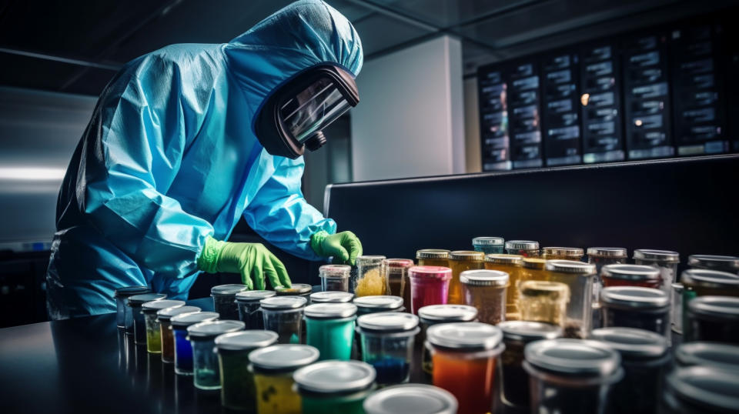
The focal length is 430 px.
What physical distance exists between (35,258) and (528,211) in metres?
4.50

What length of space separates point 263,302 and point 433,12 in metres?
3.42

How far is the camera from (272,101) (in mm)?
1540

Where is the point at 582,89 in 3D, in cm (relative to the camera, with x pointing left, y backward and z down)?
(-197, -400, -109)

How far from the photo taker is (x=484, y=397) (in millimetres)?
552

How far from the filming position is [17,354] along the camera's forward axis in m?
0.88

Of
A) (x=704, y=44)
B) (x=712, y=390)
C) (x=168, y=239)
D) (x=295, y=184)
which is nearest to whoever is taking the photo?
(x=712, y=390)

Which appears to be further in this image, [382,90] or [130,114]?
[382,90]

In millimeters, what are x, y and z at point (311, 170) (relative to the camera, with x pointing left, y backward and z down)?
(777, -5773, -489)

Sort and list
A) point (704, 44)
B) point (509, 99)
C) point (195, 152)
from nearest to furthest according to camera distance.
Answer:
point (195, 152) < point (704, 44) < point (509, 99)

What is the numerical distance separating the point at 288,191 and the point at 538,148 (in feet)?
10.1

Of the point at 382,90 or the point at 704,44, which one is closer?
the point at 704,44

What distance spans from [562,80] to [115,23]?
3.89 metres

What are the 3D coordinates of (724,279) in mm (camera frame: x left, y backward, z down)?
(-557, -677, 114)

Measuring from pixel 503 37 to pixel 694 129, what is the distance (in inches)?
73.3

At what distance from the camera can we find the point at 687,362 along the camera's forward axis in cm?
46

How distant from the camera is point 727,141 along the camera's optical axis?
332 cm

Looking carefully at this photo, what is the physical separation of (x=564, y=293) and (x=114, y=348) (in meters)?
0.90

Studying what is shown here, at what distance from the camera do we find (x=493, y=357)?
0.55m

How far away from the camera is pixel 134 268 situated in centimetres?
145

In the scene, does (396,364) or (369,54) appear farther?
(369,54)

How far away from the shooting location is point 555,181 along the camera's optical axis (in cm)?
149

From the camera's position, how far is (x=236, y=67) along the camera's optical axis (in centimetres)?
162
